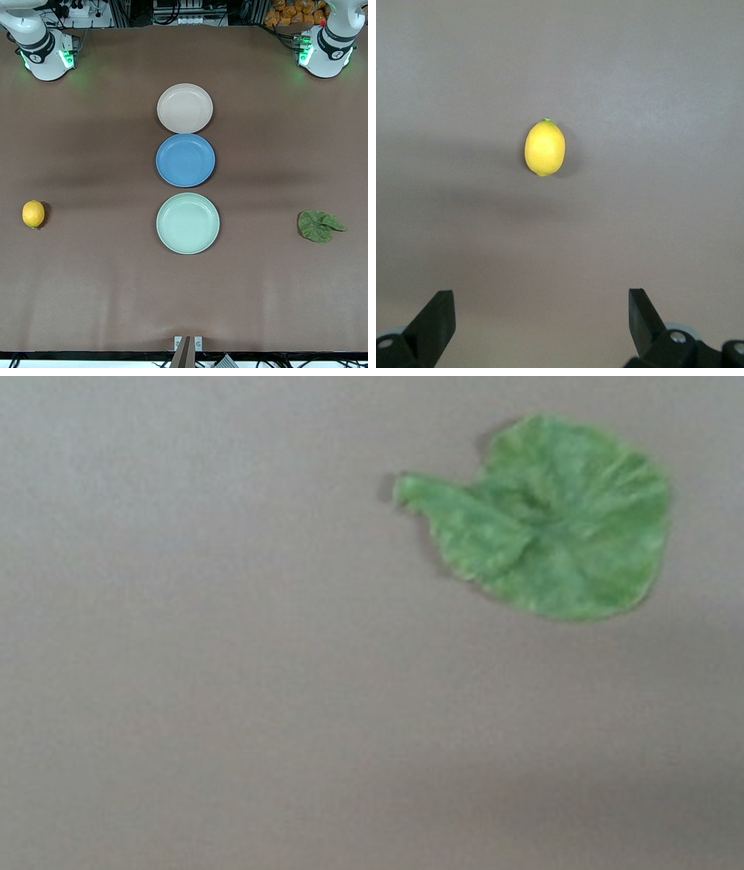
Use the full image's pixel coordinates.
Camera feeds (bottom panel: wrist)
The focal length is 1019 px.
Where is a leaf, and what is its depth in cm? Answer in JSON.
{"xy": [556, 521], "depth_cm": 55.2}
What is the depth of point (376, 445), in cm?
54.9
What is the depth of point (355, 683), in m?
0.574
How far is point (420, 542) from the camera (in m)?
0.559
